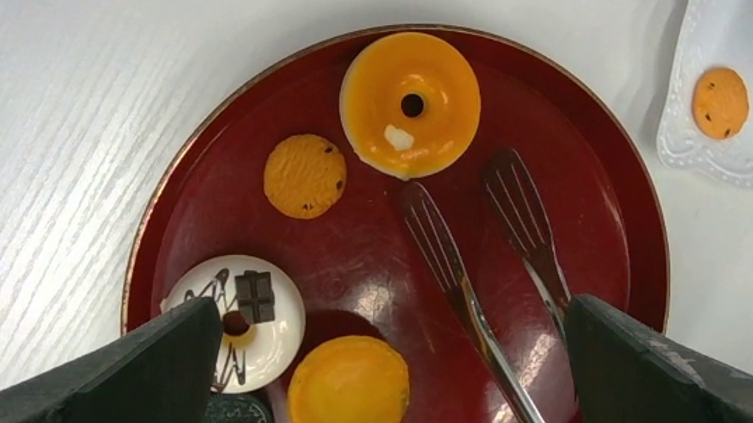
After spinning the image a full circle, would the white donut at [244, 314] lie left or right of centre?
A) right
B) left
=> B)
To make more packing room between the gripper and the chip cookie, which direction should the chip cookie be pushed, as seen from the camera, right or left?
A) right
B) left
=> B)
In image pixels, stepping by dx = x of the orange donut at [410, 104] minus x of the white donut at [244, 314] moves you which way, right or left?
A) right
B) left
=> A)
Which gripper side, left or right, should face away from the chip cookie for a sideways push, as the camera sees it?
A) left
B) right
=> B)
